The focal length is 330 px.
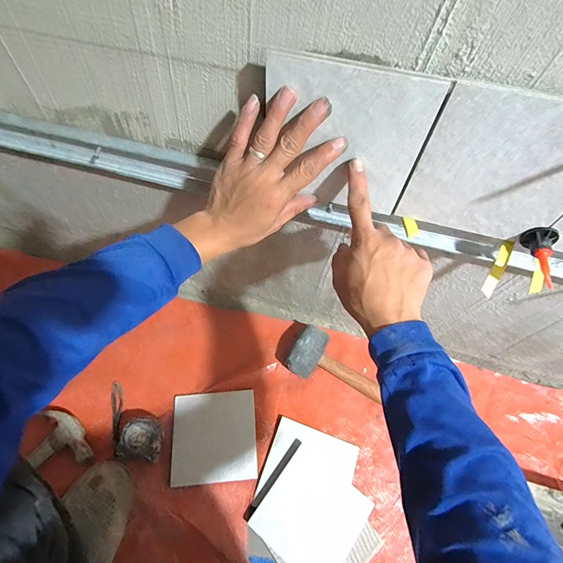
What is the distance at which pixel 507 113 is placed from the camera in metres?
0.259

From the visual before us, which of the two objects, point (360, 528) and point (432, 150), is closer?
point (432, 150)

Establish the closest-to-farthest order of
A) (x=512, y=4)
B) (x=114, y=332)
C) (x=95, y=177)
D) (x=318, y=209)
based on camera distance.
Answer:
(x=512, y=4) → (x=114, y=332) → (x=318, y=209) → (x=95, y=177)

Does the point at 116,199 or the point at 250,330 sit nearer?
the point at 116,199

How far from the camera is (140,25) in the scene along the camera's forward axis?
0.985 feet

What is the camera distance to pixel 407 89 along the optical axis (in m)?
0.265

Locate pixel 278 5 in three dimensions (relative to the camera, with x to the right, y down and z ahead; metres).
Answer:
(-0.003, -0.217, 0.260)

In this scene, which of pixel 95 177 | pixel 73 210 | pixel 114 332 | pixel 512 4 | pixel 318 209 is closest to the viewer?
pixel 512 4

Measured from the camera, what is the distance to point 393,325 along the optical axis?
285 mm

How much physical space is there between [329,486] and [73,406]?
495mm

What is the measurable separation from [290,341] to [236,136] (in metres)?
0.480

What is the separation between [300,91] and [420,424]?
291 millimetres

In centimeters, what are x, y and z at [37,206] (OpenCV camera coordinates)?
(-47.9, -14.7, 65.0)

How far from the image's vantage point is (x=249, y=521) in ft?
1.747

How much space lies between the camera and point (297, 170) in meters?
0.318

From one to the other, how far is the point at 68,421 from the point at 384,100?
706mm

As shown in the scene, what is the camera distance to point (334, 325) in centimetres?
71.6

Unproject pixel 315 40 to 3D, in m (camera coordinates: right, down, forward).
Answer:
(0.028, -0.199, 0.273)

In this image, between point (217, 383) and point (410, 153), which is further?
point (217, 383)

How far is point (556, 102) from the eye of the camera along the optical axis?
24.5cm

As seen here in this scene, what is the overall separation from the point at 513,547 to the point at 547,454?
562 millimetres

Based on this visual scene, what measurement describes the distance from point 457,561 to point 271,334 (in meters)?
0.511

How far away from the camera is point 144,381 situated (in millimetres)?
657
